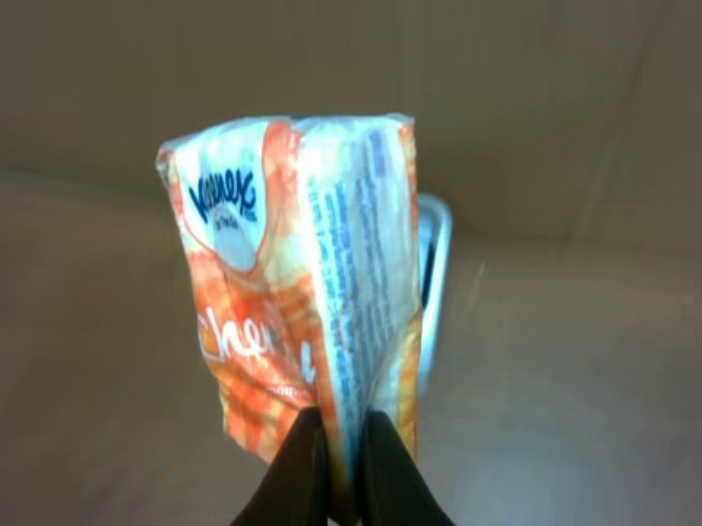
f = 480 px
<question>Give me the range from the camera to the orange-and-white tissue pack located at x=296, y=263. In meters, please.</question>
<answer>0.086m</answer>
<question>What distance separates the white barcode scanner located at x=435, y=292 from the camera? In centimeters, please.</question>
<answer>36.3cm</answer>
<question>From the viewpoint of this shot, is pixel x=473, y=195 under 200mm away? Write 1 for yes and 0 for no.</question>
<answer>0</answer>
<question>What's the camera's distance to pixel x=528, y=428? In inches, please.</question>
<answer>14.3in</answer>
